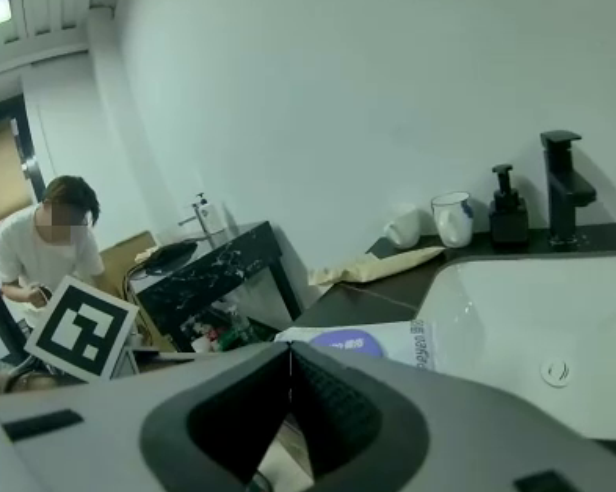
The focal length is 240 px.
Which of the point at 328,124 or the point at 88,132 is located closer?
the point at 328,124

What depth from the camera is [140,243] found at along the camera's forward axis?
1.49 m

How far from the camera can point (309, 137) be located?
594 millimetres

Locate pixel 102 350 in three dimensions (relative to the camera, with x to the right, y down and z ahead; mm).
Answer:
(-141, 76, 125)

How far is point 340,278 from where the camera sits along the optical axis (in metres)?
0.47

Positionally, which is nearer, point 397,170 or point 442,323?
point 442,323

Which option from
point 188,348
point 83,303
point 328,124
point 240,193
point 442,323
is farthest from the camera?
point 240,193

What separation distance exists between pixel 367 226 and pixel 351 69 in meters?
0.38

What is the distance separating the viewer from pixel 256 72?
0.59 metres

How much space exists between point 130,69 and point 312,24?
1.59 metres

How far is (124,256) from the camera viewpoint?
1.42 metres

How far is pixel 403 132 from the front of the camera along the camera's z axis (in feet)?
1.46

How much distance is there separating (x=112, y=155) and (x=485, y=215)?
210.6 cm

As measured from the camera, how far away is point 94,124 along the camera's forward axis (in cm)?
124.2

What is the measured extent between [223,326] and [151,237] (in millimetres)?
960

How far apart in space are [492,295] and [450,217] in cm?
15.2

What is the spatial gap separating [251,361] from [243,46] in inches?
32.56

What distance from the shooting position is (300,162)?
2.145 feet

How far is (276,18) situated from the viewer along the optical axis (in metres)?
0.46

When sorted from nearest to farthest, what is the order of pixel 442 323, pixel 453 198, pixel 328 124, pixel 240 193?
pixel 442 323 < pixel 453 198 < pixel 328 124 < pixel 240 193

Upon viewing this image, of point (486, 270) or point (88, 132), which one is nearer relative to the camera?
point (486, 270)

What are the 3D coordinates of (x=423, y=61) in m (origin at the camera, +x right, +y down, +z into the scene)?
(0.222, -0.336, 0.346)

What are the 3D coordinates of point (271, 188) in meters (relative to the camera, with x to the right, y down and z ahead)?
(-0.122, -0.195, 0.781)
